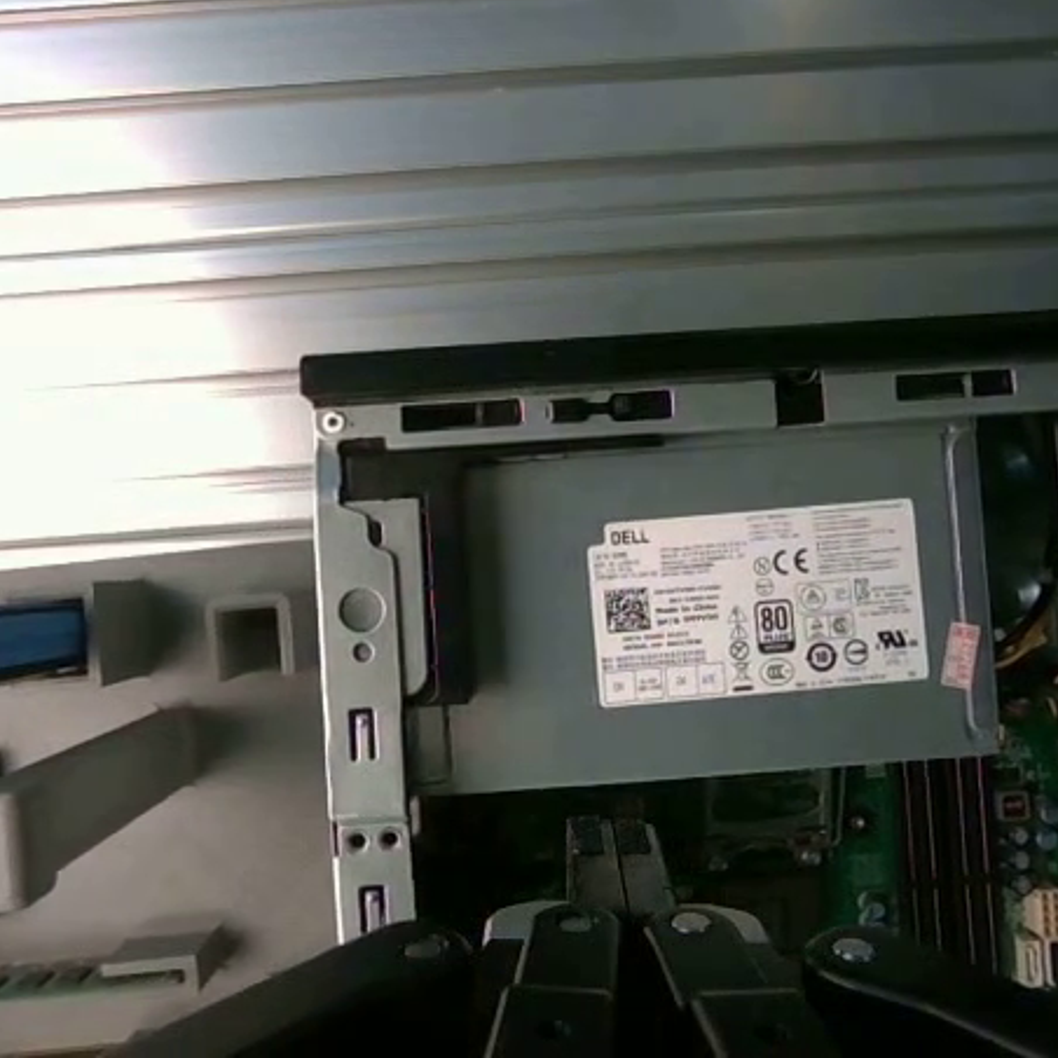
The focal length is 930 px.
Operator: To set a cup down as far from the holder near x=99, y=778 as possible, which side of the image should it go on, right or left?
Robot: Right.
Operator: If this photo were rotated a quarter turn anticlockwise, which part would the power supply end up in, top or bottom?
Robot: Top.
